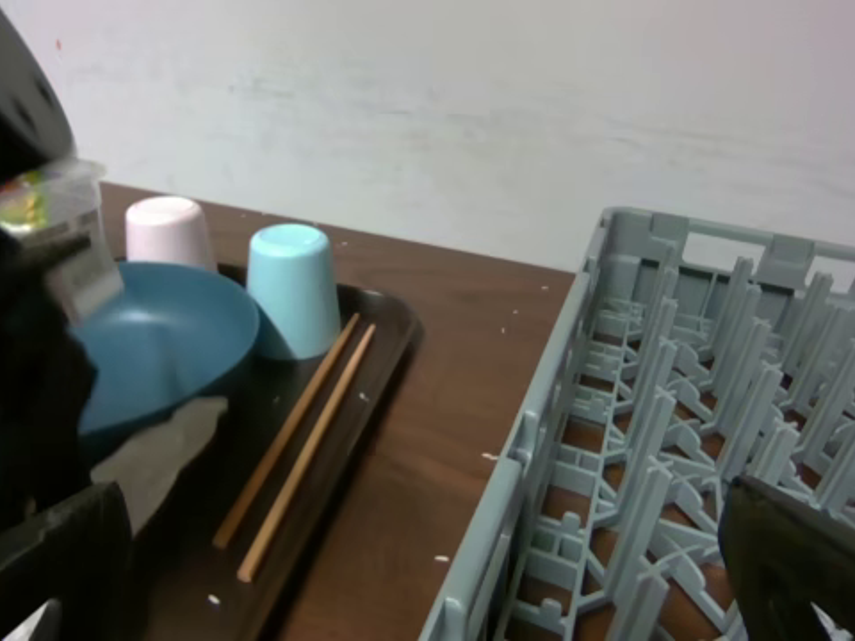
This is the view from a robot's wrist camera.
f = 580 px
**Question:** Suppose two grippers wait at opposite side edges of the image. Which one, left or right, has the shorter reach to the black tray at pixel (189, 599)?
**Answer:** Left

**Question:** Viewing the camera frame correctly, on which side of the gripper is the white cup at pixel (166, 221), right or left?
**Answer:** Left

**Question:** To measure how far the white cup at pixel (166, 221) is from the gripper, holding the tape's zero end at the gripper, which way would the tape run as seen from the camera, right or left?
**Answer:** Left

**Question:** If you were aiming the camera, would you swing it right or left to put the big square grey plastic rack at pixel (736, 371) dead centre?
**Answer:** Right

